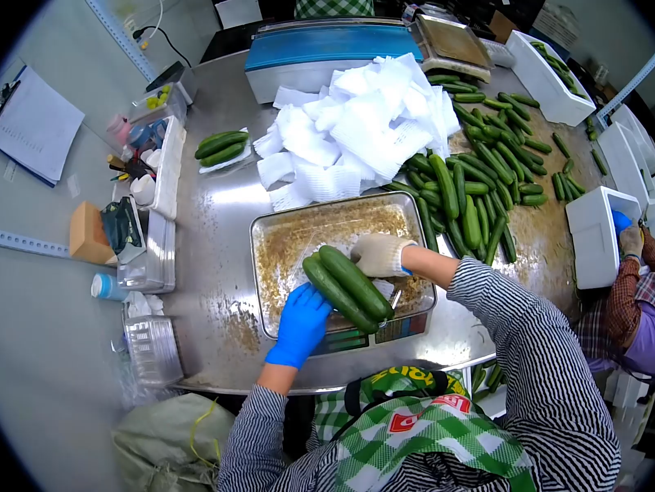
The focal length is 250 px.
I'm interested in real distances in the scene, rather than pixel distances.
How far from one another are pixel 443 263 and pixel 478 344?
36.8cm

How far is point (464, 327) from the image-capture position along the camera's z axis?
0.52 m

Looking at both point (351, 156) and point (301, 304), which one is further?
point (351, 156)

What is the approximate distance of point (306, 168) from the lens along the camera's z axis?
1.757ft

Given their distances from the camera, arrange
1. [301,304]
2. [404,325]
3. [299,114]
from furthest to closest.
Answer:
1. [299,114]
2. [404,325]
3. [301,304]

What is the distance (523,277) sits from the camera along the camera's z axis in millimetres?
540

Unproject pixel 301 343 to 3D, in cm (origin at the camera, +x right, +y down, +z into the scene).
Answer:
(-4.2, 15.5, 37.7)

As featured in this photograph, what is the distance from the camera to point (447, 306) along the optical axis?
53.9cm

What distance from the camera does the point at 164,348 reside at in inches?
19.26

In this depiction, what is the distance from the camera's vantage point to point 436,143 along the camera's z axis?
50.7cm

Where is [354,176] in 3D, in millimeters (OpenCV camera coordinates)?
(55, -145, 507)

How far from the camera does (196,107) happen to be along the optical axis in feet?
2.51

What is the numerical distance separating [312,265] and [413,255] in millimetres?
161

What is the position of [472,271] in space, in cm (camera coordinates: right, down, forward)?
(19.4, 3.4, 29.5)

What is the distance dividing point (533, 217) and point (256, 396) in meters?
0.85

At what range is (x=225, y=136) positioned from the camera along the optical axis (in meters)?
0.63

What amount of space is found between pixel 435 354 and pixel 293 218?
45.0 cm

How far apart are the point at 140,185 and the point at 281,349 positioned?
0.56m

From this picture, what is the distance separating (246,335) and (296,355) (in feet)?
0.75

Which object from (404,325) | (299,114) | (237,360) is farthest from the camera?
(299,114)

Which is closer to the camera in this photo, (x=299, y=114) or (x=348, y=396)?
(x=348, y=396)

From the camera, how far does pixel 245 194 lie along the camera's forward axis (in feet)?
2.08

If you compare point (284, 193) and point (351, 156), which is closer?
point (351, 156)
